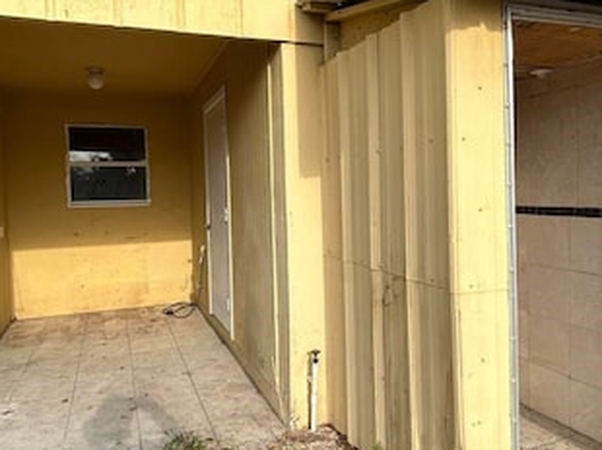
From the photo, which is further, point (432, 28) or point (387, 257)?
point (387, 257)

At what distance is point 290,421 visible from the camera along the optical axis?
316cm

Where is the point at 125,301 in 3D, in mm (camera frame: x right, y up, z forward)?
(-2038, -885, 6224)

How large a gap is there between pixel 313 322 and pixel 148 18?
189cm

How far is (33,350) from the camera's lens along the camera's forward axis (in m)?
4.77

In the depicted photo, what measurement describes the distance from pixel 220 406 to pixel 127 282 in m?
3.09

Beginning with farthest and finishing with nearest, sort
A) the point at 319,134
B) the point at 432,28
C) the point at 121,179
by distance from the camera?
1. the point at 121,179
2. the point at 319,134
3. the point at 432,28

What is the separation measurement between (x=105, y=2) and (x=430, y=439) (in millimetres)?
2520

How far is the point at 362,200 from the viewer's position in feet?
8.76

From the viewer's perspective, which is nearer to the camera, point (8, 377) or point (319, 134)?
point (319, 134)

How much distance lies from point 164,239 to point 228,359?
237 cm

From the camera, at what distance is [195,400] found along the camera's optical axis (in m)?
3.65

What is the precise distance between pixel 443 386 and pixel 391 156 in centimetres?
101

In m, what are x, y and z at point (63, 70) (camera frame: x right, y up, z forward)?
(-2.17, 1.41, 4.84)

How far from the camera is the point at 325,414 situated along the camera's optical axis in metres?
3.20

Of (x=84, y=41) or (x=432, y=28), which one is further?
(x=84, y=41)

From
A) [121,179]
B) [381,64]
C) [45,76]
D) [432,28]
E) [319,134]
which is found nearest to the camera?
[432,28]

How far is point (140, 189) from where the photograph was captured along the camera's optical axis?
20.4 feet

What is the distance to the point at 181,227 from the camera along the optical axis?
639 centimetres

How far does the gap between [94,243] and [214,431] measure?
3540 millimetres

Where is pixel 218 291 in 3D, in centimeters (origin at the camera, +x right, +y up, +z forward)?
(-78, -63, 507)

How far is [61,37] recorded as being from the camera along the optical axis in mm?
3701

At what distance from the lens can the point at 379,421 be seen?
104 inches
